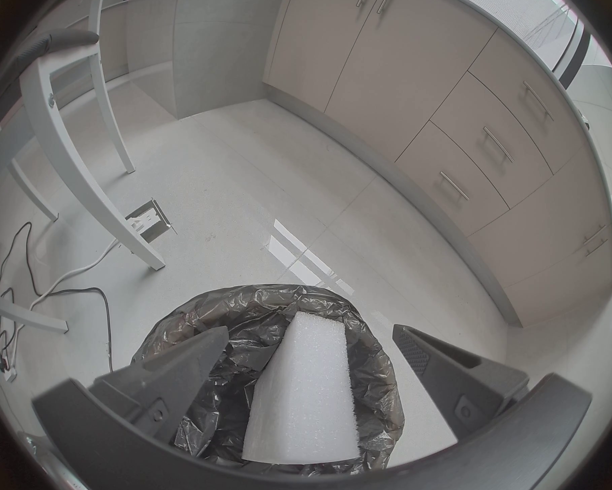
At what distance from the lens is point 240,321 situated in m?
0.126

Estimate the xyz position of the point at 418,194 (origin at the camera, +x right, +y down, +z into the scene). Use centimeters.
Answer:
(50.1, -22.4, 67.8)

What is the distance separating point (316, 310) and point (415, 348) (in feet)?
0.273

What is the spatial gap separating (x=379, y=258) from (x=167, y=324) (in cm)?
53.7

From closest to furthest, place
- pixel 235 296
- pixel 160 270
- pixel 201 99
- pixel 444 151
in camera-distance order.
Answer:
1. pixel 235 296
2. pixel 160 270
3. pixel 444 151
4. pixel 201 99

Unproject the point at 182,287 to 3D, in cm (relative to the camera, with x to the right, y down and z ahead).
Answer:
(-26.6, 9.3, 32.2)

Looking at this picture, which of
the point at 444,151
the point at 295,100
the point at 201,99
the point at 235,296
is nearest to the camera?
the point at 235,296

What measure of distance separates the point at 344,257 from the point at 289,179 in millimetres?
309

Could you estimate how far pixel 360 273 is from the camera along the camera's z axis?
476mm

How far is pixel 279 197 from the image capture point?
511 millimetres

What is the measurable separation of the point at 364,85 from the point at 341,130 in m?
0.233

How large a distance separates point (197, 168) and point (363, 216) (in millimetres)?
573

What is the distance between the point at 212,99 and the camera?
23.09 inches

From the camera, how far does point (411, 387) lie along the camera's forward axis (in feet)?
1.180

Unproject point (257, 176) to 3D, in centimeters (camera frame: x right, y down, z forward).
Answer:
(-15.4, -21.7, 52.2)

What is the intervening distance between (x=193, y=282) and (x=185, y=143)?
513 mm

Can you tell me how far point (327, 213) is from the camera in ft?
1.764

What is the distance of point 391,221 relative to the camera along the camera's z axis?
623 millimetres

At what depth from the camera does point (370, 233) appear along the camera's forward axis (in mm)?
558

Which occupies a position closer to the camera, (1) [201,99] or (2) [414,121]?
(2) [414,121]

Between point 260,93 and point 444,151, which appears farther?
point 260,93

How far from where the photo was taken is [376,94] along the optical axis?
487 millimetres
